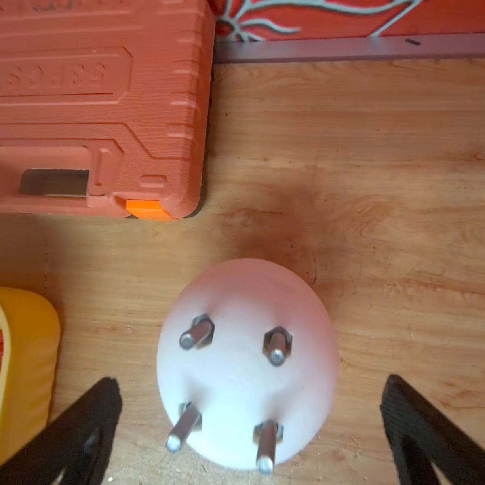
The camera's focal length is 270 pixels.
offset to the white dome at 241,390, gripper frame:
0.6 centimetres left, 3.9 centimetres down, 2.9 centimetres forward
